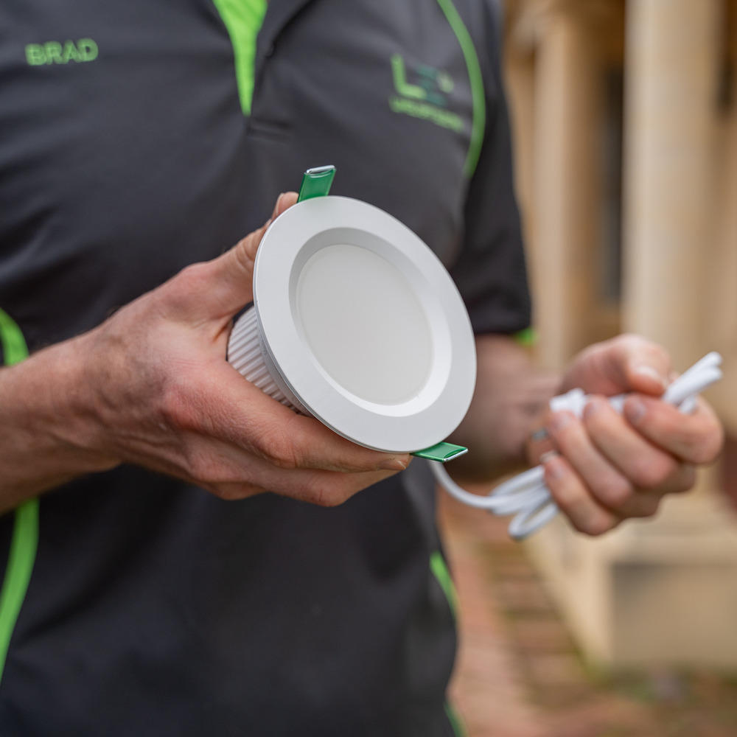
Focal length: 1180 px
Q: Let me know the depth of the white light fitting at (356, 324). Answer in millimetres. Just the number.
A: 447
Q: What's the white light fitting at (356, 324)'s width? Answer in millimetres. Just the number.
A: 110
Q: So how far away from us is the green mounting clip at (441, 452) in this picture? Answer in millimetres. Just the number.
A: 435
